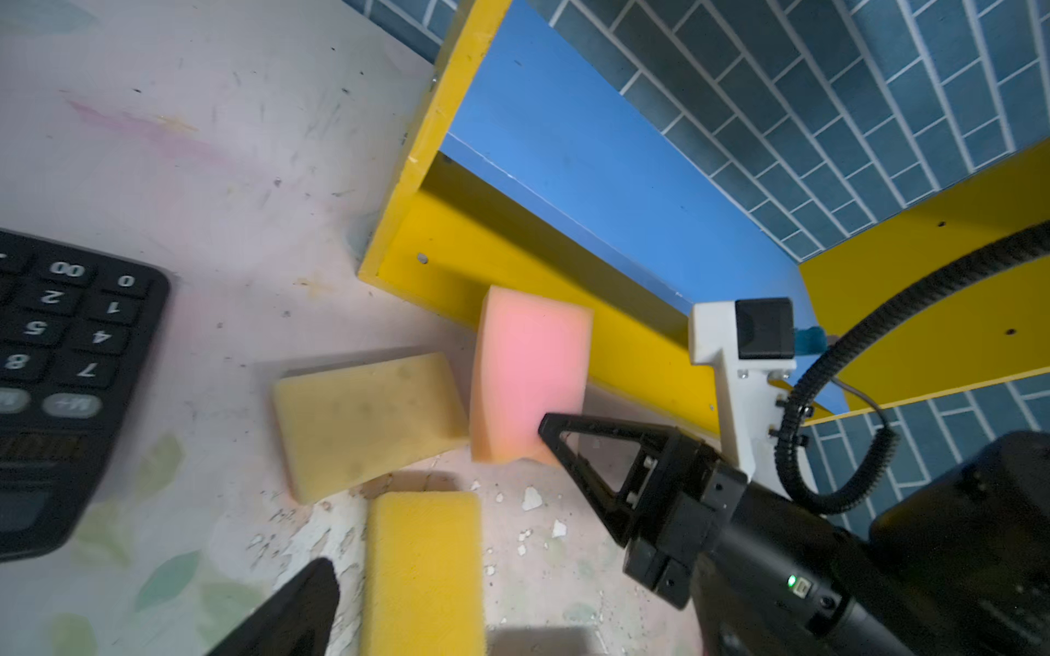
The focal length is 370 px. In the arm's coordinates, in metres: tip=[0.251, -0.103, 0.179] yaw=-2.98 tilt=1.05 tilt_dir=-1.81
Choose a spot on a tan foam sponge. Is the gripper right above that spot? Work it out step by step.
Tan foam sponge: at (369, 417)
Going straight down, the gripper lands at: (345, 564)
Gap right in the picture ≈ -0.004 m
Gap up in the picture ≈ 0.078 m
Picture right, in the arm's axes = (cos(yaw), sin(yaw)) = (cos(-2.98), sin(-2.98)) = (-0.987, -0.161)
Picture up, in the arm's axes = (-sin(yaw), cos(yaw)) = (0.161, -0.987)
Move = gap right × picture right + gap up × picture up = -0.004 × (-0.987, -0.161) + 0.078 × (0.161, -0.987) = (0.017, -0.076) m
Target = tip + move = (0.251, -0.103) + (0.017, -0.076) = (0.268, -0.179) m
Distance to move = √(0.017² + (-0.076)²) = 0.078 m
Lined up (within 0.02 m)? 0.078 ≥ 0.02, so no
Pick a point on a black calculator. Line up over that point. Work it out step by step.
Black calculator: at (82, 302)
Going straight down, the gripper lands at: (345, 564)
Gap right in the picture ≈ -0.149 m
Gap up in the picture ≈ 0.112 m
Picture right, in the arm's axes = (cos(yaw), sin(yaw)) = (cos(-2.98), sin(-2.98)) = (-0.987, -0.161)
Picture up, in the arm's axes = (-sin(yaw), cos(yaw)) = (0.161, -0.987)
Move = gap right × picture right + gap up × picture up = -0.149 × (-0.987, -0.161) + 0.112 × (0.161, -0.987) = (0.165, -0.087) m
Target = tip + move = (0.251, -0.103) + (0.165, -0.087) = (0.416, -0.190) m
Distance to move = √(0.165² + (-0.087)²) = 0.187 m
Lined up to begin with (within 0.02 m)? 0.187 ≥ 0.02, so no
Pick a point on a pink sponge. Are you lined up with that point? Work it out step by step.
Pink sponge: at (534, 333)
Going straight down, the gripper lands at: (345, 564)
Gap right in the picture ≈ 0.061 m
Gap up in the picture ≈ 0.113 m
Picture right, in the arm's axes = (cos(yaw), sin(yaw)) = (cos(-2.98), sin(-2.98)) = (-0.987, -0.161)
Picture up, in the arm's axes = (-sin(yaw), cos(yaw)) = (0.161, -0.987)
Move = gap right × picture right + gap up × picture up = 0.061 × (-0.987, -0.161) + 0.113 × (0.161, -0.987) = (-0.042, -0.121) m
Target = tip + move = (0.251, -0.103) + (-0.042, -0.121) = (0.209, -0.224) m
Distance to move = √((-0.042)² + (-0.121)²) = 0.128 m
Lined up (within 0.02 m)? 0.128 ≥ 0.02, so no
